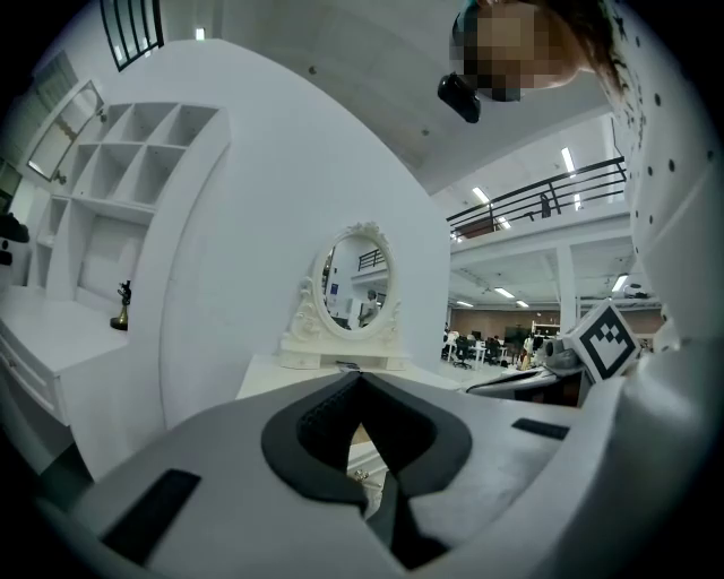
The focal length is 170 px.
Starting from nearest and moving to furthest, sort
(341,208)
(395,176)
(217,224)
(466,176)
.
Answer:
(217,224) → (341,208) → (395,176) → (466,176)

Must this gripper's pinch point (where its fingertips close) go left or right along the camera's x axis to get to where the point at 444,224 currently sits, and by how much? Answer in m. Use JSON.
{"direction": "right", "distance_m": 0.781}

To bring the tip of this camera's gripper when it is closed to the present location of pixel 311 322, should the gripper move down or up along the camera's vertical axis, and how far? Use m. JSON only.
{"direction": "down", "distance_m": 0.111}

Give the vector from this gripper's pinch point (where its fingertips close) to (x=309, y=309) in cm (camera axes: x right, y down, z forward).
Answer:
(-27.0, 4.3, 73.2)

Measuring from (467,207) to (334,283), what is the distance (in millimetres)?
5999

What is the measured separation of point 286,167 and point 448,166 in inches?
187.77

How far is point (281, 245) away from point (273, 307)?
31.8cm

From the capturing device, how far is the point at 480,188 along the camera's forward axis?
4.149 m

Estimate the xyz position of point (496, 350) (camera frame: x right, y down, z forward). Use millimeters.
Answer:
(5550, 2468, 5786)

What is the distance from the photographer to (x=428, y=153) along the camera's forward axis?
12.653 feet

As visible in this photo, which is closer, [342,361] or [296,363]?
[296,363]

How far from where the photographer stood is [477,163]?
3.062 metres

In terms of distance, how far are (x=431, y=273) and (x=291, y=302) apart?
3.529ft

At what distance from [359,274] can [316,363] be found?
0.560m

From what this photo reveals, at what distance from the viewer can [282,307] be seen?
0.826 metres

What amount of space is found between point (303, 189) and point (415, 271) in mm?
941

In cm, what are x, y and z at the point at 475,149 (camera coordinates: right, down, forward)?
(274.2, -337.6, 295.7)

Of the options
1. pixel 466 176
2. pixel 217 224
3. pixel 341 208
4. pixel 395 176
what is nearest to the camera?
pixel 217 224

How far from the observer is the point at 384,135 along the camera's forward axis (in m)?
3.576

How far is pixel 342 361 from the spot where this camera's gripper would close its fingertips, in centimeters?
87.8

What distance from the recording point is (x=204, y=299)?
65.2 cm

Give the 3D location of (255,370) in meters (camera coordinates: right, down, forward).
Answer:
(-0.412, 0.312, 0.568)

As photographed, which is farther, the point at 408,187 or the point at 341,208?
the point at 408,187

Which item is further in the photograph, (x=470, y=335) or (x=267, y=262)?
(x=470, y=335)

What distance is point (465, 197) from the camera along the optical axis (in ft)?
15.426

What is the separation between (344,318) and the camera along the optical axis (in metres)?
0.967

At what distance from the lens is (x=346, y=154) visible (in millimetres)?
1028
